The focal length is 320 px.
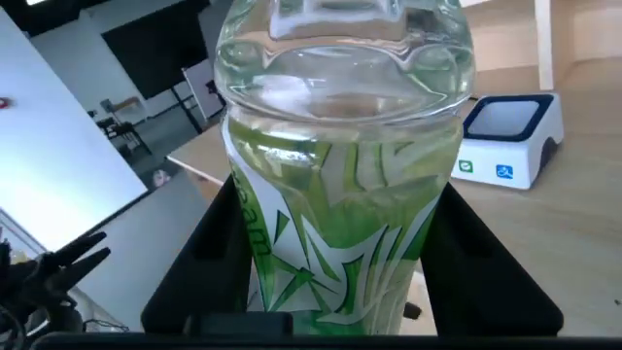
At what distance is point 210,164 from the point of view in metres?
0.897

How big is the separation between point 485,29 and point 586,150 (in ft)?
1.127

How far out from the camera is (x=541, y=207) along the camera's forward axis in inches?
12.65

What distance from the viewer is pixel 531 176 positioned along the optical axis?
1.069 feet

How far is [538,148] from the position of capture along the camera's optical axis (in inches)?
13.12

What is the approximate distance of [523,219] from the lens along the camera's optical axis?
1.053 ft

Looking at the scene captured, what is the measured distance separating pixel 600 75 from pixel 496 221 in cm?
31.3

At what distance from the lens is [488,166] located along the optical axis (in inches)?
13.68

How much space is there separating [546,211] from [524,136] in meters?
0.079

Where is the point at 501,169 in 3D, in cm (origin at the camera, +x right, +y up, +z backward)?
(20.4, 0.7, -33.8)

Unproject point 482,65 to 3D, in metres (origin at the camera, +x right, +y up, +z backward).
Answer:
(0.348, 0.225, -0.640)

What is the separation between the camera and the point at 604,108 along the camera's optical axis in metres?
0.396

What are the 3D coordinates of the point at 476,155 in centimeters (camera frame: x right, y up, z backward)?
(18.6, 2.4, -35.4)

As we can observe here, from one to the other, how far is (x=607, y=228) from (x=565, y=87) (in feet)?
0.927

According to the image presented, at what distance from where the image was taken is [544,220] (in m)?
0.309

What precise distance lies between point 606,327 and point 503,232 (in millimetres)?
108

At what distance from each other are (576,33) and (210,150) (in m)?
0.920

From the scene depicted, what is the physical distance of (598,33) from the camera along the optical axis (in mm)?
475
